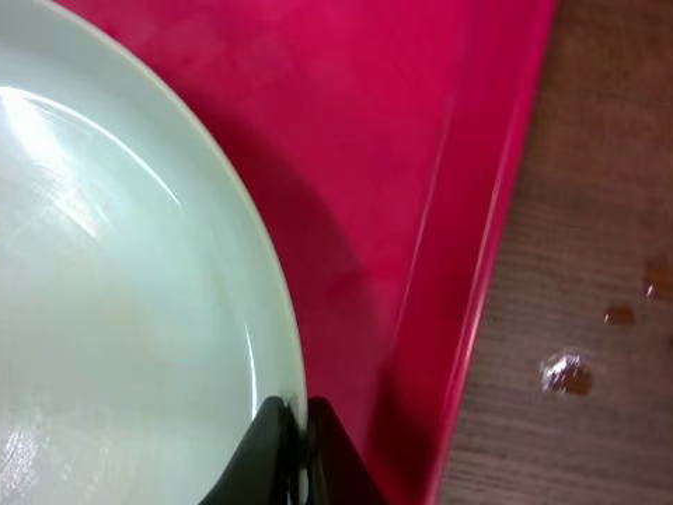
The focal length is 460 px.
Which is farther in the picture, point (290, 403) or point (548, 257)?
point (548, 257)

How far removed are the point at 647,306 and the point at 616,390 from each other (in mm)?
25

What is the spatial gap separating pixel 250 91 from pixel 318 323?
6.3 centimetres

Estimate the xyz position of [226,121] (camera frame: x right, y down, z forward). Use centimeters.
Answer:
(-2.9, -3.4, 11.6)

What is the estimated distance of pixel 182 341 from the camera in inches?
4.41

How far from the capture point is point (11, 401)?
0.108 metres

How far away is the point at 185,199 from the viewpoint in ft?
0.358

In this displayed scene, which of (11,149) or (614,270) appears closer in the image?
(11,149)

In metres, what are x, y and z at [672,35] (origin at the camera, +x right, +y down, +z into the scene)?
(0.092, -0.059, 0.132)

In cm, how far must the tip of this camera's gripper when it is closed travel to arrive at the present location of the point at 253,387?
2.2

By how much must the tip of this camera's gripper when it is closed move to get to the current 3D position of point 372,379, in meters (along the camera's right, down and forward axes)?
(0.018, 0.000, 0.029)

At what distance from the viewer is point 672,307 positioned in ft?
0.446

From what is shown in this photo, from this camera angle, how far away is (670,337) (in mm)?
136

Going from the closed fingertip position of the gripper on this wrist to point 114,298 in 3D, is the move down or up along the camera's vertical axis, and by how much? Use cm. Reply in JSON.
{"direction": "up", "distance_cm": 2.3}

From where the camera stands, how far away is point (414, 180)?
0.123 meters

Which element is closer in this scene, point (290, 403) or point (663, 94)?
point (290, 403)

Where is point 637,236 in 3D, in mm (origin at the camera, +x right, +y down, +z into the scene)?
(83, -4, 133)

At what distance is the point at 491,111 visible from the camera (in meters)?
0.122

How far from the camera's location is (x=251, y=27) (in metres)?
0.115

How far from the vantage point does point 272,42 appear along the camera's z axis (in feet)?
0.381

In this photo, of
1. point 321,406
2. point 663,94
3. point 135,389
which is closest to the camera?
point 321,406

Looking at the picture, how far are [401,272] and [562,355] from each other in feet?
0.168

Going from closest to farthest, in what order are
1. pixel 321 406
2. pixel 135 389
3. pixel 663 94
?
1. pixel 321 406
2. pixel 135 389
3. pixel 663 94

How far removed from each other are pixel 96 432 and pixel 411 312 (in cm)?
8.8

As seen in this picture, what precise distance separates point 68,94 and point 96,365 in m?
0.068

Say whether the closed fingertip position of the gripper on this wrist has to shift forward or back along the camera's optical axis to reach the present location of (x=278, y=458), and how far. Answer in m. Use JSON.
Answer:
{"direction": "back", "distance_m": 0.026}
